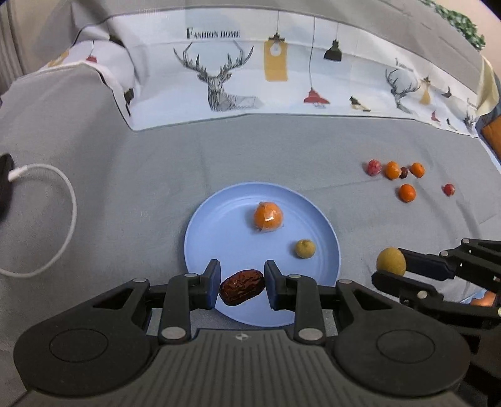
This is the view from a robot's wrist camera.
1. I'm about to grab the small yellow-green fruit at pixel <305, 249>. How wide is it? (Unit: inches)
1.1 in, roughly.
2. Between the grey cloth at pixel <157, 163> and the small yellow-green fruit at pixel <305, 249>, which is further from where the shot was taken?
That would be the grey cloth.
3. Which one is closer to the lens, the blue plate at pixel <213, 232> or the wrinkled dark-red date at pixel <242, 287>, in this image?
The wrinkled dark-red date is nearer.
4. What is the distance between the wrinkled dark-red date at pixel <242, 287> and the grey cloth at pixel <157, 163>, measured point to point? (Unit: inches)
They're about 12.1 in apart.
